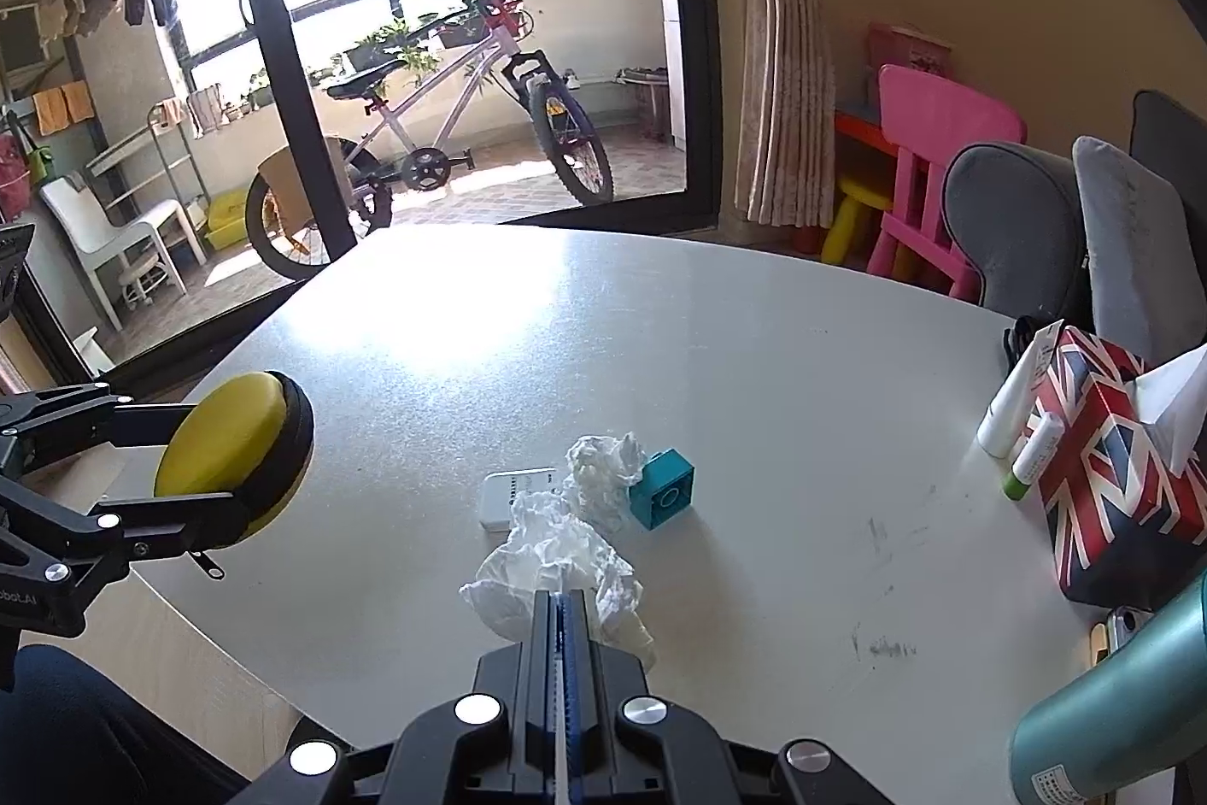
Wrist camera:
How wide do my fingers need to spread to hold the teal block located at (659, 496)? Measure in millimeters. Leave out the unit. 41
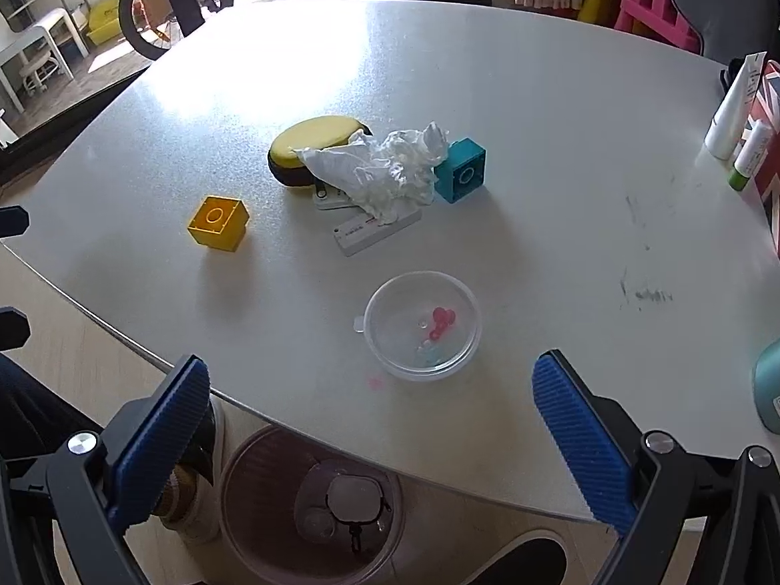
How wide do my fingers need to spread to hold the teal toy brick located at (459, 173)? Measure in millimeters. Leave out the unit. 43
